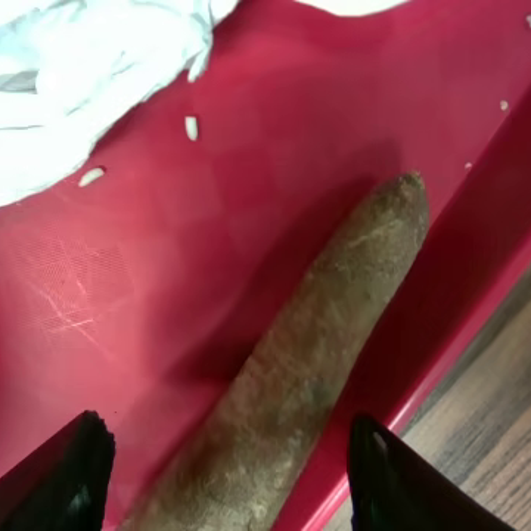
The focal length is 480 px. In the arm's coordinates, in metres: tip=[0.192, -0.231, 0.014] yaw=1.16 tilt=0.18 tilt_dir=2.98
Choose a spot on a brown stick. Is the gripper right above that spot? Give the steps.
Brown stick: pixel (220, 491)
Spot straight below the gripper: (224, 430)
Error right in the picture ≈ -0.002 m
Error up in the picture ≈ -0.012 m
Picture right, in the arm's axes = (cos(yaw), sin(yaw)) = (cos(1.16), sin(1.16)) = (0.399, 0.917)
Picture up, in the arm's axes = (-sin(yaw), cos(yaw)) = (-0.917, 0.399)
Move = error right · picture right + error up · picture up = -0.002 · (0.399, 0.917) + (-0.012) · (-0.917, 0.399) = (0.010, -0.007) m
Goal = tip + move = (0.192, -0.231) + (0.010, -0.007) = (0.202, -0.238) m
Distance to move = √(0.010² + (-0.007)²) = 0.012 m
Lined up (within 0.02 m)? 0.012 < 0.02, so yes
